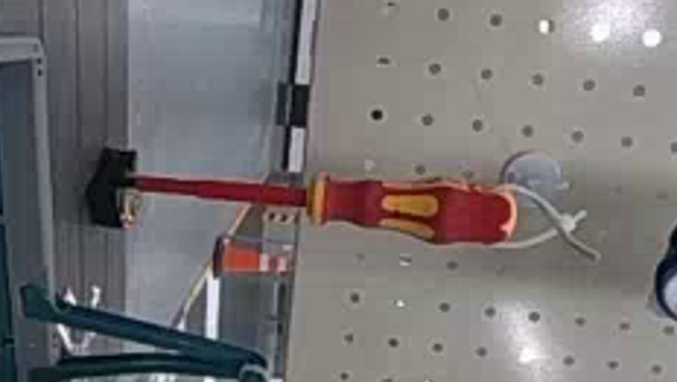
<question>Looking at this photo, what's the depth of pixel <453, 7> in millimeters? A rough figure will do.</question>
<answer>about 354 millimeters</answer>
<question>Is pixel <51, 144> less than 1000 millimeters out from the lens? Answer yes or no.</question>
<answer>yes</answer>
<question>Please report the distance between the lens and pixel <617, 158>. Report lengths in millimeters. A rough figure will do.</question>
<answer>about 374 millimeters</answer>
